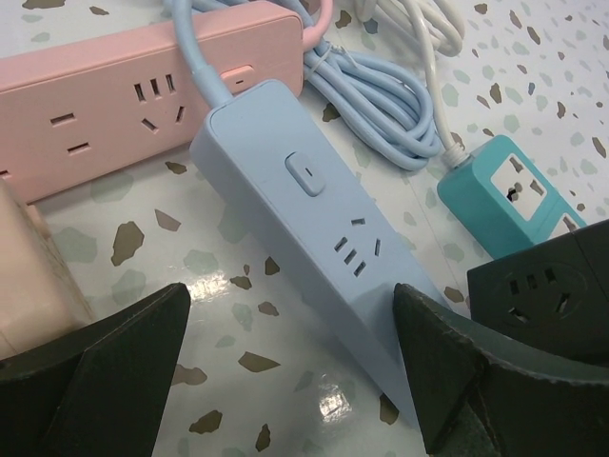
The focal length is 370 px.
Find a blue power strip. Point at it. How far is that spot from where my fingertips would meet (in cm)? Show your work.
Where the fingertips would meet: at (290, 293), depth ≈ 14.8 cm
Blue power strip: at (314, 219), depth ≈ 14.0 cm
Ahead = object depth - fingertip depth = 14.0 - 14.8 = -0.8 cm
Right of the fingertips ≈ 1.0 cm
Down from the fingertips ≈ -2.9 cm
Distance = √(ahead² + right² + down²) = √((-0.8)² + 1.0² + (-2.9)²) = 3.2 cm
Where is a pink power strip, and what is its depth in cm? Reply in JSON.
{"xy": [114, 95], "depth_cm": 13.8}
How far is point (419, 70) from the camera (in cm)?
26.8
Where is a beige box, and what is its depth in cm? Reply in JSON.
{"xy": [29, 257], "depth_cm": 10.2}
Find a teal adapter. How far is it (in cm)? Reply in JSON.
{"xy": [509, 195], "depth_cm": 21.5}
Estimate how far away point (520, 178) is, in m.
0.223
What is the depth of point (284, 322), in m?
0.177
